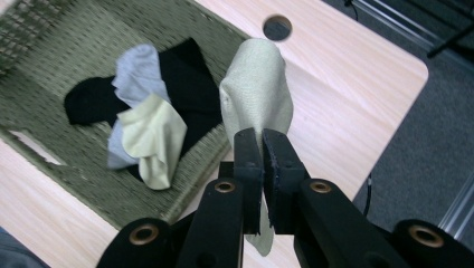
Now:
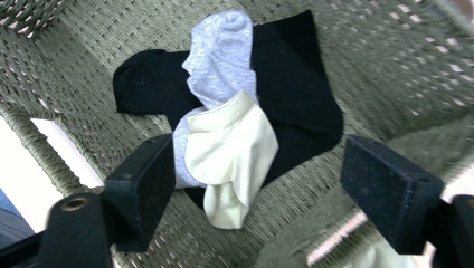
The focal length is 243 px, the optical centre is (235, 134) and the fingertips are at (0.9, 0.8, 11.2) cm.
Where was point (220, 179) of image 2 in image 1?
[148, 151]
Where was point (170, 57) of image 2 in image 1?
[105, 81]
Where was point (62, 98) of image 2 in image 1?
[25, 120]
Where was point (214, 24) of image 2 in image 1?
[130, 54]
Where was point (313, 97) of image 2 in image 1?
[204, 90]
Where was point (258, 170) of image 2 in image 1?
[174, 142]
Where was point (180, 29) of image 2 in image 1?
[109, 61]
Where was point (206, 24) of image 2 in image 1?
[126, 55]
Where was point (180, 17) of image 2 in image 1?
[108, 53]
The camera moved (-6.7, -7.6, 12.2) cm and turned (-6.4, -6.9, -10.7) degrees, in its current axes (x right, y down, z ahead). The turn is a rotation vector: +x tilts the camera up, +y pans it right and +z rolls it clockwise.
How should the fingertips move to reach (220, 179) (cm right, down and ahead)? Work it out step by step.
Same point in image 1: (148, 151)
Lens distortion: small
Without the rotation = (148, 151) rotated by (6.4, 6.9, 10.7) degrees = (180, 111)
Shift in y = 111 − 179 = -68 px
Pixels from centre = 111 − 134 = -23 px
Depth = (focal length × move down − pixels from centre × move ahead) ÷ shift = (243 × (-7.6) − (-23) × 12.2) ÷ (-68) = (-1846.8 − (-280.6)) ÷ (-68) = -1566.2 ÷ (-68) = 23.0 cm
Right of the camera = (x − centre x) × depth ÷ focal length = (220 − 235) × 23.0 ÷ 243 = -1.4 cm
Down from the camera = (y − centre y) × depth ÷ focal length = (179 − 134) × 23.0 ÷ 243 = 4.3 cm
From the fingertips = (right, down, depth) − fingertips = (-1.4, 4.3, 23.0) − (0.9, 0.8, 11.2) = (-2.3, 3.5, 11.8) cm
Between the fingers? no
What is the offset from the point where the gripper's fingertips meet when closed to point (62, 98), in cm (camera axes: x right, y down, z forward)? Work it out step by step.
Same point in image 1: (25, 120)
Lens distortion: small
Without the rotation = (25, 120) rotated by (6.4, 6.9, 10.7) degrees = (76, 61)
Shift in y = 61 − 98 = -37 px
Pixels from centre = 61 − 134 = -73 px
Depth = (focal length × move down − pixels from centre × move ahead) ÷ shift = (243 × (-7.6) − (-73) × 12.2) ÷ (-37) = (-1846.8 − (-890.6)) ÷ (-37) = -956.2 ÷ (-37) = 25.8 cm
Right of the camera ≈ -18.6 cm
Down from the camera ≈ -3.9 cm
From the fingertips = (right, down, depth) − fingertips = (-18.6, -3.9, 25.8) − (0.9, 0.8, 11.2) = (-19.5, -4.7, 14.6) cm
Between the fingers? no
